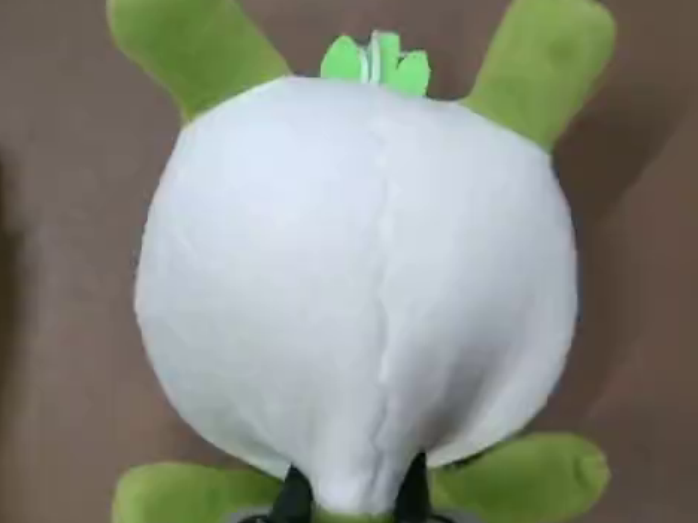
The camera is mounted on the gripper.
**Is it the spot at x=85, y=170 or the white-and-green doll near x=357, y=295 that's farther from the camera?**
I'd go with the spot at x=85, y=170.

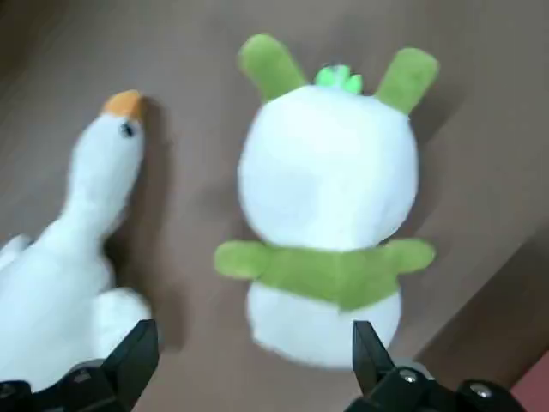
**Is it the white goose doll near x=74, y=240 or the spot at x=419, y=107 that's farther from the camera?**
I'd go with the spot at x=419, y=107.

